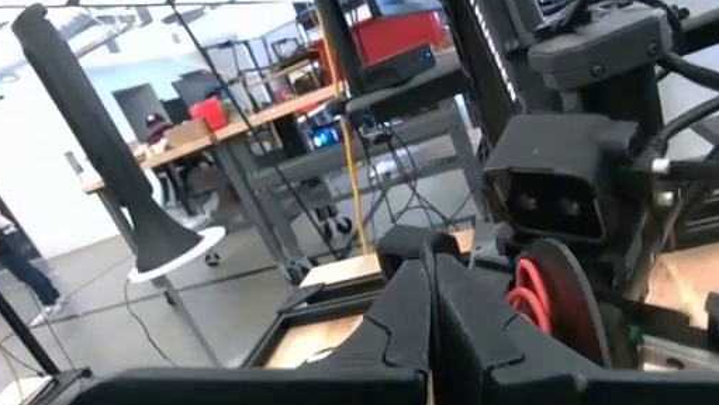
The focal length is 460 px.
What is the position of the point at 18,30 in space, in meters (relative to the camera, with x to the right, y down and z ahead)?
(-1.120, -0.569, 1.563)

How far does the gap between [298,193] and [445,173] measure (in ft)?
3.041

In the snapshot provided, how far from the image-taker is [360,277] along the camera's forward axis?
0.691 m

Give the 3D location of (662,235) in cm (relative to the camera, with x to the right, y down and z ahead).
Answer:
(14.2, 1.6, 20.4)

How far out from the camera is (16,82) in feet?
16.453

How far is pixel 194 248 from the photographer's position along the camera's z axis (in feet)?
5.915

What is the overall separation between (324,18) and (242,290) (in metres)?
2.341

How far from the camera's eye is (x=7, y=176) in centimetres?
503.0

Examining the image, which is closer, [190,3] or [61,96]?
[61,96]

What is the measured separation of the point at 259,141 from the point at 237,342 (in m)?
1.111

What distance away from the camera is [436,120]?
6.652 feet

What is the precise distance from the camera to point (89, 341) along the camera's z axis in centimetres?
313.2

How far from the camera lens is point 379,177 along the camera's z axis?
228.2 cm

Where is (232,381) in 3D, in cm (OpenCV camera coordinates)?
(-0.9, 1.3, 3.5)

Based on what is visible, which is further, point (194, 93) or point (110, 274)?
point (110, 274)

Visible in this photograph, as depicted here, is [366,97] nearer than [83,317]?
Yes

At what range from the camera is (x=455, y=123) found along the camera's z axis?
2034 millimetres

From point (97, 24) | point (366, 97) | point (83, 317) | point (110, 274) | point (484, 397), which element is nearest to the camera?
point (484, 397)

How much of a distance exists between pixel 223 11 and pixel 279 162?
325.2 cm

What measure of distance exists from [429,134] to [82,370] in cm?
224.0

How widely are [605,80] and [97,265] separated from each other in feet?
16.934

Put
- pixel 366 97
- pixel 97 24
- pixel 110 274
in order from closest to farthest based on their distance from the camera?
pixel 366 97, pixel 110 274, pixel 97 24

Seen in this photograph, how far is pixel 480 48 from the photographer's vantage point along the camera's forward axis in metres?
0.422
